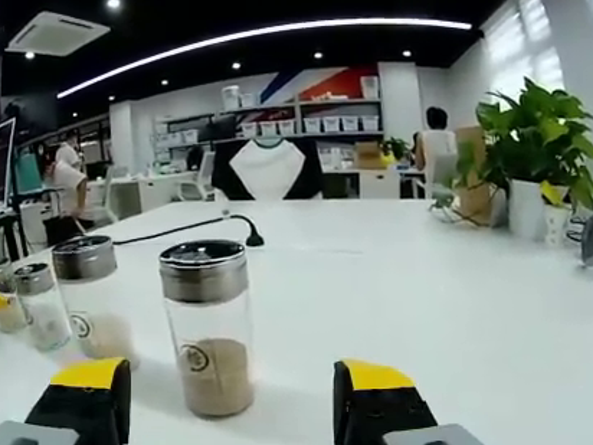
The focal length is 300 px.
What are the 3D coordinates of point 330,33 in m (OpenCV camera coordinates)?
(0.686, -2.967, 4.168)

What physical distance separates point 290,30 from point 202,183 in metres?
2.848

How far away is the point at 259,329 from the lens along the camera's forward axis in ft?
0.998

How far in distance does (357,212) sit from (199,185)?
271.3 centimetres

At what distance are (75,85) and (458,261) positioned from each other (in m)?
5.451

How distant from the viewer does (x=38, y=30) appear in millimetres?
1658

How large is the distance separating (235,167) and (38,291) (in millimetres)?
1089

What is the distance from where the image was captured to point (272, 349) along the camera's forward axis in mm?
270

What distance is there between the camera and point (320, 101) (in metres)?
4.891

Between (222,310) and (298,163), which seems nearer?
(222,310)

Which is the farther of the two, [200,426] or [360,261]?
[360,261]

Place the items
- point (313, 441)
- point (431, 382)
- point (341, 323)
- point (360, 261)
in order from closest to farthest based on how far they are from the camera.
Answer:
point (313, 441) → point (431, 382) → point (341, 323) → point (360, 261)

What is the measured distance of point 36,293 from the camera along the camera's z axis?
0.210 m

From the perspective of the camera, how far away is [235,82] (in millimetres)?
5125

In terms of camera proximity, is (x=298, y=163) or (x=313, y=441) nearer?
(x=313, y=441)

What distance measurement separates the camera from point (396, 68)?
4.583 meters

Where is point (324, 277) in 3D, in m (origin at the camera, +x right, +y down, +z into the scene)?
(0.042, 0.079, 0.440)

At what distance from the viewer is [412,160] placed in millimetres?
2961

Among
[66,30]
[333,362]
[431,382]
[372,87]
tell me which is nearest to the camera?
[431,382]

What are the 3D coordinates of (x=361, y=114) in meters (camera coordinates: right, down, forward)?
(1.166, -1.799, 4.858)

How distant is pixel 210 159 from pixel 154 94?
309.5 centimetres

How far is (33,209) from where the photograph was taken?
1.718 meters

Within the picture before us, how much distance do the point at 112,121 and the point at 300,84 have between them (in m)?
3.591
